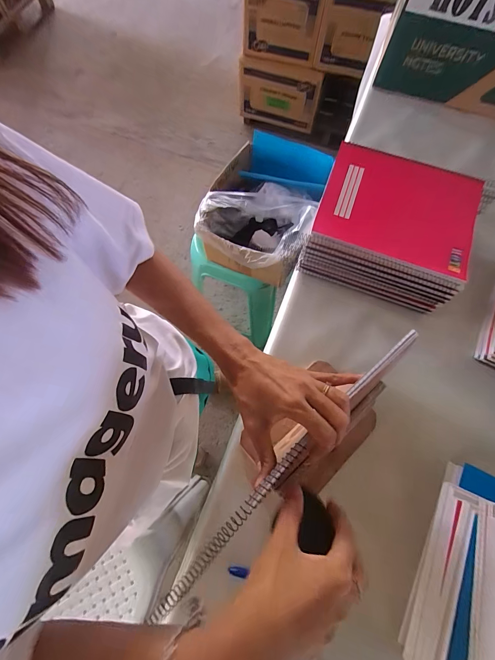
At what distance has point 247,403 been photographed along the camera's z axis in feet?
1.045

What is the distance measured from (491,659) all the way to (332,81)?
5.426 ft

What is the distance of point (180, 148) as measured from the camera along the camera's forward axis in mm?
1552

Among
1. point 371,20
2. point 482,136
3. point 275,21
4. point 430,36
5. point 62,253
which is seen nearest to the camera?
point 62,253

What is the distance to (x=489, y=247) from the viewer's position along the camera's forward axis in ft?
1.875

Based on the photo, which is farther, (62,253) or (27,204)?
(62,253)

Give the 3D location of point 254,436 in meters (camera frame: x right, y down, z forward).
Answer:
(0.006, 0.106, 0.314)

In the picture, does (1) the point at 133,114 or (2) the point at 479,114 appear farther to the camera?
(1) the point at 133,114

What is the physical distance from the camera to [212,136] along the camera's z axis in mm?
1533

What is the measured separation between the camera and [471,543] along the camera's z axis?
0.365 metres

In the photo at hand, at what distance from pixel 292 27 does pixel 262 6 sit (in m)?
0.127

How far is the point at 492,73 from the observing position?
0.574m

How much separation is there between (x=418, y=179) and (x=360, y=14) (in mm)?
917

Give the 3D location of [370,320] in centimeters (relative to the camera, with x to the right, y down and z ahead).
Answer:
(21.4, -1.9, 54.2)

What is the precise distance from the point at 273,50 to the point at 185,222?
2.453 feet

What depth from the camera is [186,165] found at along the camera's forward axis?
4.707ft

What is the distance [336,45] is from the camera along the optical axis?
105.0cm

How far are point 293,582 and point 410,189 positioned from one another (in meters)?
0.548

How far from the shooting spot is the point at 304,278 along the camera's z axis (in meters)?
0.571

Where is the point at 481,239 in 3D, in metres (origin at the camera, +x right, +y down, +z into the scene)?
(0.429, -0.170, 0.569)

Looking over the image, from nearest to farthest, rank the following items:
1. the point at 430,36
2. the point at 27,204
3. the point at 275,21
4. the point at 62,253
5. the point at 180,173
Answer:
1. the point at 27,204
2. the point at 62,253
3. the point at 430,36
4. the point at 275,21
5. the point at 180,173

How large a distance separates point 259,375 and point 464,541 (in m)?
0.312

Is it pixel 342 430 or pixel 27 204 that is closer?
pixel 27 204
